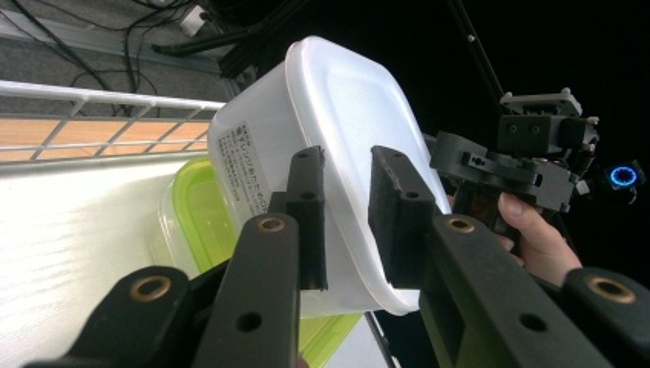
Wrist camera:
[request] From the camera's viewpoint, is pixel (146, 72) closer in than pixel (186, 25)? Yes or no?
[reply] Yes.
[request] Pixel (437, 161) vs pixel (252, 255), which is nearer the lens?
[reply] Should be pixel (252, 255).
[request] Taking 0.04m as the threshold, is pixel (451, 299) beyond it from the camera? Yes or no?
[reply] Yes.
